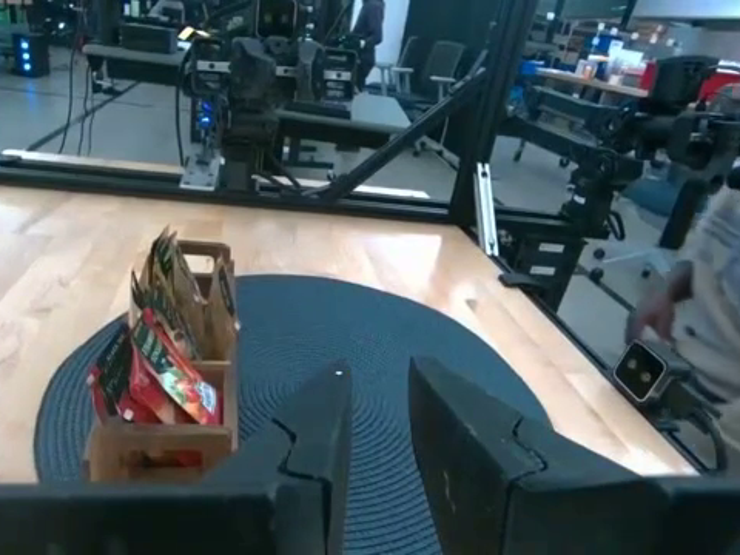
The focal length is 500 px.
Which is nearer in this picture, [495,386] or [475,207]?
[495,386]

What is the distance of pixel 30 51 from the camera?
4.659m

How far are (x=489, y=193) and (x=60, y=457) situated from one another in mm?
652

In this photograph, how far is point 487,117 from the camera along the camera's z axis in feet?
2.447

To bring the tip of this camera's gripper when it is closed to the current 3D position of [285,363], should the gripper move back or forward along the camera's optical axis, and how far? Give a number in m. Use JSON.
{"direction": "forward", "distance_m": 0.303}

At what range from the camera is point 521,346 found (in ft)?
1.695

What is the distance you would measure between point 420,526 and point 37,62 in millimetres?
6004

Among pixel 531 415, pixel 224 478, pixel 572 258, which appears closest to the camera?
pixel 224 478

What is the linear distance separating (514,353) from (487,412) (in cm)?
44.5

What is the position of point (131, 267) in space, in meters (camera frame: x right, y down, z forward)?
(-0.255, -0.011, 0.514)

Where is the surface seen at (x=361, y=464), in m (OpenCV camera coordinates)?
(-0.006, 0.124, 0.329)

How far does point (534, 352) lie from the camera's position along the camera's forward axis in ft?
1.668

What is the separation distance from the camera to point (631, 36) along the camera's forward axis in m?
4.017

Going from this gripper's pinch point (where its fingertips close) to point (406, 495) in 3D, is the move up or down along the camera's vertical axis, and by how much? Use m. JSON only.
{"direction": "down", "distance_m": 0.116}

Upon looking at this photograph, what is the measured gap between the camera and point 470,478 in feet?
0.233

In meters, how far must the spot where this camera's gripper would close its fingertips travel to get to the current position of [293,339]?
0.345

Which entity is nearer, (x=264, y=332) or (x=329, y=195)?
(x=264, y=332)

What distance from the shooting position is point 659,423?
17.05 inches

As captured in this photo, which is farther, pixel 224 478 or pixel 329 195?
pixel 329 195

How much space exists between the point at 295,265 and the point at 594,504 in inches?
21.92

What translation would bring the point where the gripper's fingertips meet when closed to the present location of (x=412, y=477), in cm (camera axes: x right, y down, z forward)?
(2.6, 11.1, 21.8)

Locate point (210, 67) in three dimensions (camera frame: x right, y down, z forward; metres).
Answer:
(-0.175, -0.231, 0.535)

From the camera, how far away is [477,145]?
76.5 centimetres

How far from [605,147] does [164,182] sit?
2.294 feet

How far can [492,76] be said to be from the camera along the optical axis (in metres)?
0.722

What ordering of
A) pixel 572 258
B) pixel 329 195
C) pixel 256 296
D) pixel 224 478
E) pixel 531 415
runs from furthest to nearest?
1. pixel 572 258
2. pixel 329 195
3. pixel 256 296
4. pixel 531 415
5. pixel 224 478

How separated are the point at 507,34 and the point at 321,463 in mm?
752
